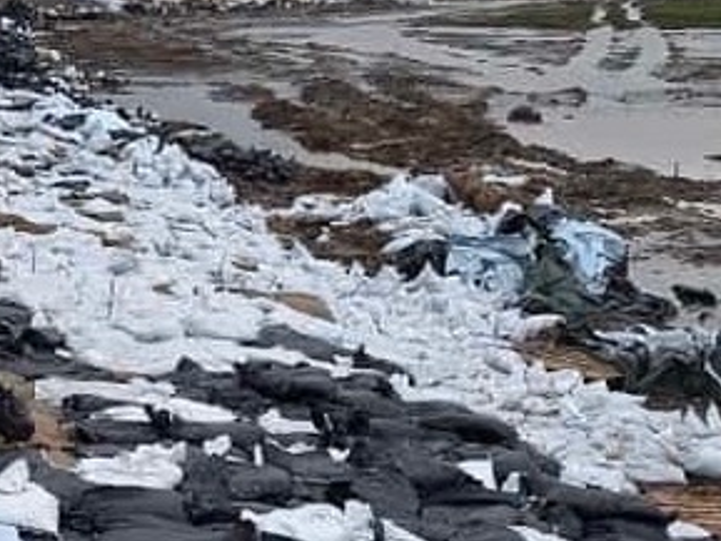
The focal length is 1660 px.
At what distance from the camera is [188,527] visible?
4777mm

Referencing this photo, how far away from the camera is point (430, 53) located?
3352 cm

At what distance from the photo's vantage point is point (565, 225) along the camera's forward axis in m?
10.7

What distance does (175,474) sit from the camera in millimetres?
5268

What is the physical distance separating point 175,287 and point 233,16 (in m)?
48.1

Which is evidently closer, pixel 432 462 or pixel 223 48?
pixel 432 462

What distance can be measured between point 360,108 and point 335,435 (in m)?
15.9

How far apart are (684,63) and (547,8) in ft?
80.0

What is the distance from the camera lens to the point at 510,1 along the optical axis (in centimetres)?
6156

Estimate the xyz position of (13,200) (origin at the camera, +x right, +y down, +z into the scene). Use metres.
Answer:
(-2.36, -0.47, 11.19)

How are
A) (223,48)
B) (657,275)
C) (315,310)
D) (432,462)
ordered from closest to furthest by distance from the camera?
(432,462) < (315,310) < (657,275) < (223,48)

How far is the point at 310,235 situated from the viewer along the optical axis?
11896 mm

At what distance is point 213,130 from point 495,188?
23.3 ft

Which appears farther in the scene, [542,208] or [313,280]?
[542,208]

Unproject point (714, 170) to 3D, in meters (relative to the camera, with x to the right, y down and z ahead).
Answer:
(3.34, -0.95, 16.11)

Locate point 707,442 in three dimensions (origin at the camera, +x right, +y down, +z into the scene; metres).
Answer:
(1.39, 0.69, 6.88)

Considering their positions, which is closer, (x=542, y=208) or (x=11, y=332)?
(x=11, y=332)

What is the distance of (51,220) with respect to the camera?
10.5 metres

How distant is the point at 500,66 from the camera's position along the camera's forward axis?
98.7 feet

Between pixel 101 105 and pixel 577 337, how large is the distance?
13.7 m

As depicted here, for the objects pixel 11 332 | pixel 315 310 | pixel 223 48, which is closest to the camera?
pixel 11 332

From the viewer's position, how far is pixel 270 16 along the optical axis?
180ft

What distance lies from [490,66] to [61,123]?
14.4m
